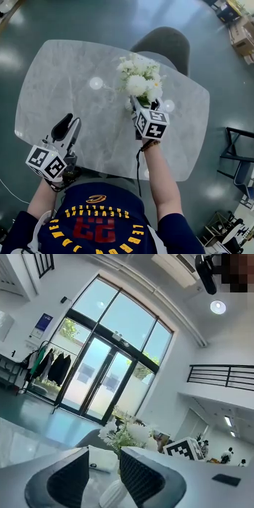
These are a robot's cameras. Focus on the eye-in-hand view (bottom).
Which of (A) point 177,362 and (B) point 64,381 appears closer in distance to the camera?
(B) point 64,381

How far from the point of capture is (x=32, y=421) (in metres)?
1.427

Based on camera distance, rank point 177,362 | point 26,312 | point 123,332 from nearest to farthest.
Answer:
1. point 26,312
2. point 123,332
3. point 177,362

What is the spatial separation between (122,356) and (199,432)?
20.254ft

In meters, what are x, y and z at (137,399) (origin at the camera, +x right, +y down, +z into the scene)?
(0.388, 0.661, 3.960)

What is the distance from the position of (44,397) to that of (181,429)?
18.722 ft

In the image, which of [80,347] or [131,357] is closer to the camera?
[80,347]

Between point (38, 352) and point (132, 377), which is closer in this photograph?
point (38, 352)

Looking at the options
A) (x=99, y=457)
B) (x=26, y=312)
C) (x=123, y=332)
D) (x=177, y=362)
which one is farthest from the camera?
(x=177, y=362)

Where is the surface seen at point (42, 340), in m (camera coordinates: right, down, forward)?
(-2.067, -1.100, 2.222)

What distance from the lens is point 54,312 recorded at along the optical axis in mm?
2311

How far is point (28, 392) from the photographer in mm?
2290

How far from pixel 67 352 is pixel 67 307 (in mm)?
1298

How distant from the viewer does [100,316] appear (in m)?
3.227

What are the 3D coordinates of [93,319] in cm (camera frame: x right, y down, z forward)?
(-97.0, -193.3, 312.4)

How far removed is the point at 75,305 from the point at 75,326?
73.1 cm

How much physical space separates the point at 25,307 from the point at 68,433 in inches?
136.53

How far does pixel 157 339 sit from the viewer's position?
167.83 inches

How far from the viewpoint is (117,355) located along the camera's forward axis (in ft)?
11.624

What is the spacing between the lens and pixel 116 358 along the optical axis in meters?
3.524

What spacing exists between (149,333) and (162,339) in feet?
2.326

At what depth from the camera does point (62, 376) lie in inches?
88.76

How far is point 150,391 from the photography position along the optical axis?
397.5cm
